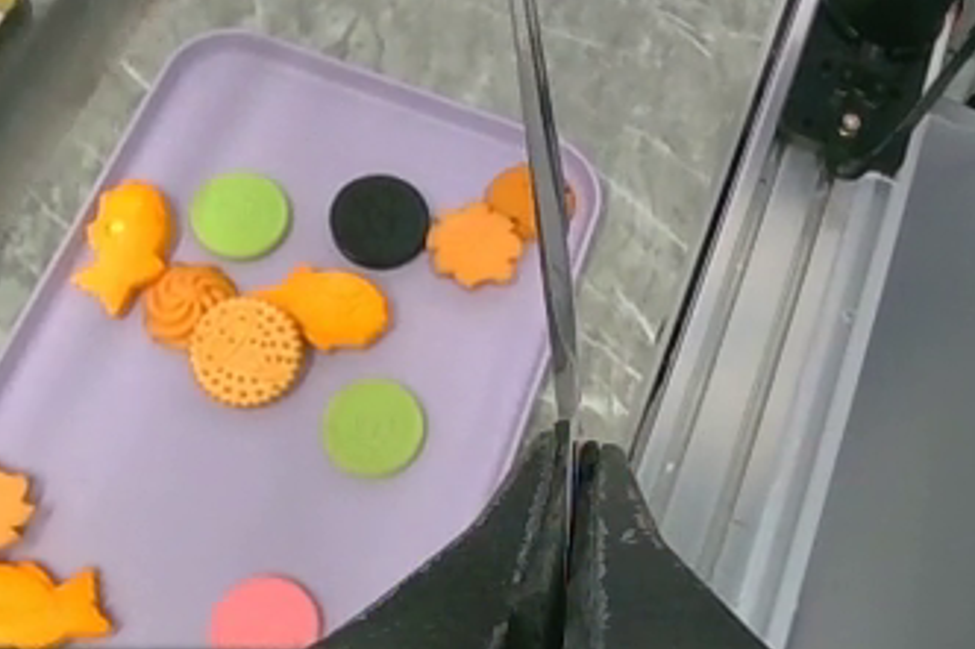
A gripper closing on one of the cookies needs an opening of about 4.8 centimeters.
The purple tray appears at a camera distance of 48.5 centimeters.
